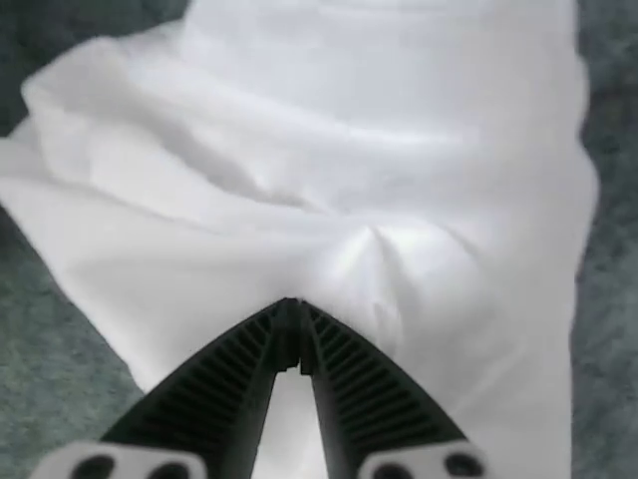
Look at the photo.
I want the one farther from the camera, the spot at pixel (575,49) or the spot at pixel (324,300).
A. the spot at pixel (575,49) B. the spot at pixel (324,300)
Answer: B. the spot at pixel (324,300)
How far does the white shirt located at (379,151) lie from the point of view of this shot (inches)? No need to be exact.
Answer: 4 inches
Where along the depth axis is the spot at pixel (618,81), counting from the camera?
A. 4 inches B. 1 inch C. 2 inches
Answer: A. 4 inches
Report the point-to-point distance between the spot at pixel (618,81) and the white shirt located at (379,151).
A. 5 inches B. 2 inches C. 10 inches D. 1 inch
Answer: B. 2 inches
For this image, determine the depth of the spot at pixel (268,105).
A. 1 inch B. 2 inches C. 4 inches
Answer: C. 4 inches
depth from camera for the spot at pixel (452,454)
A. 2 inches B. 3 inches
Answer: B. 3 inches
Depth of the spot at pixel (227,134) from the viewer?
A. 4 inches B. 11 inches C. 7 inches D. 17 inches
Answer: A. 4 inches
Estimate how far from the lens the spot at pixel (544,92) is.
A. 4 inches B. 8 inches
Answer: A. 4 inches
